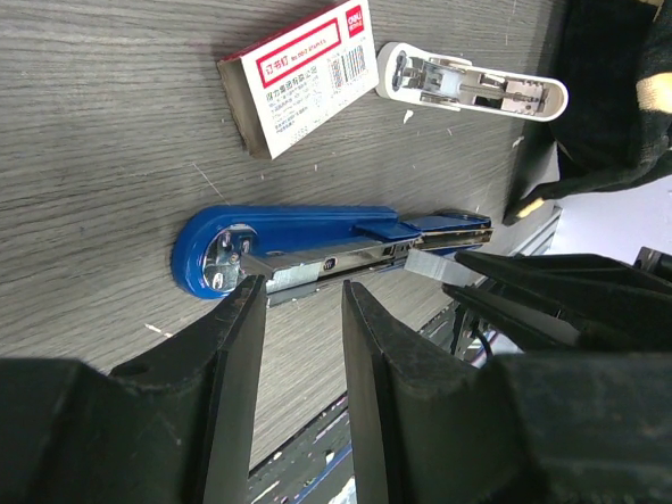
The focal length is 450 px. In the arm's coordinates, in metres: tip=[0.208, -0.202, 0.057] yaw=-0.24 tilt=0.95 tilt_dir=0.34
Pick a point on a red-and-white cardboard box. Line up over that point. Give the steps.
Red-and-white cardboard box: at (289, 82)
Spot straight below the gripper: (244, 259)
Offset right in the picture ~ 0.023 m
Offset up in the picture ~ 0.061 m
Picture right, in the arm's axes = (cos(yaw), sin(yaw)) = (cos(-0.24), sin(-0.24)) = (0.971, -0.238)
Picture up, in the arm's axes = (-sin(yaw), cos(yaw)) = (0.238, 0.971)
Move = offset right * picture right + offset up * picture up = 0.023 * (0.971, -0.238) + 0.061 * (0.238, 0.971) = (0.037, 0.054) m
New position = tip + move = (0.208, -0.202) + (0.037, 0.054) = (0.245, -0.148) m
Length of the move = sqrt(0.037**2 + 0.054**2) = 0.065 m
Lined up before moving (within 0.02 m)? 0.065 >= 0.02, so no
